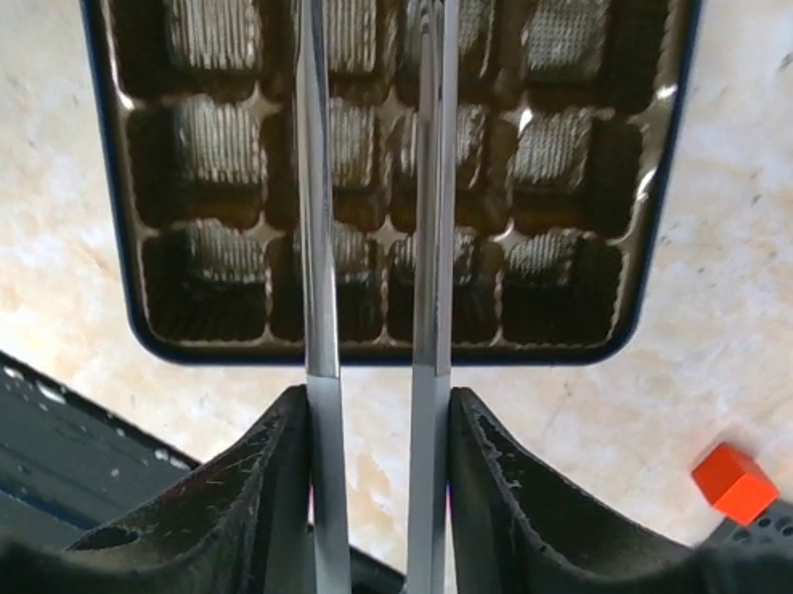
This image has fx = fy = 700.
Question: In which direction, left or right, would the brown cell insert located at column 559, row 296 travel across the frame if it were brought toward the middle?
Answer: left

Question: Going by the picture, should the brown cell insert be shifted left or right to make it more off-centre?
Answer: right

